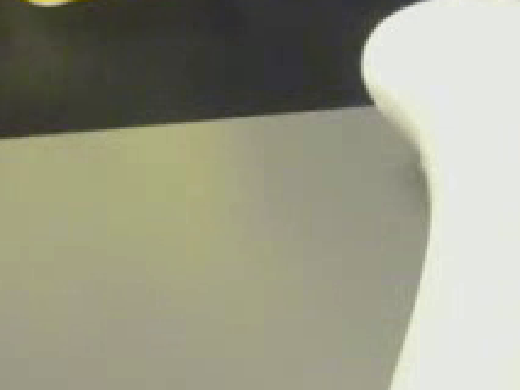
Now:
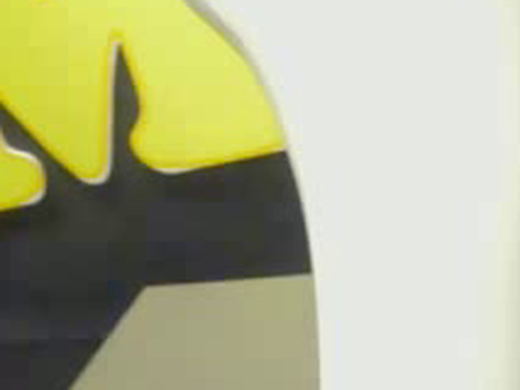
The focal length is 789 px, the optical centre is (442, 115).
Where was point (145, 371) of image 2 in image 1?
out of view
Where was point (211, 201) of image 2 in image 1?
[92, 47]
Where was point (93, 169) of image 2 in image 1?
out of view
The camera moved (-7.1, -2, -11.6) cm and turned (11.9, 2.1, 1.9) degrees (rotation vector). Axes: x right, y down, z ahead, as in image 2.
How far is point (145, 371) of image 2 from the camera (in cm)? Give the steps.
Match in image 1: out of view, so can't triangulate
Estimated depth ≈ 33.8 cm
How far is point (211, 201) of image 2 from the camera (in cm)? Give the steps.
Match in image 1: (92, 47)
Lens distortion: too large to triangulate
Estimated depth ≈ 59.8 cm
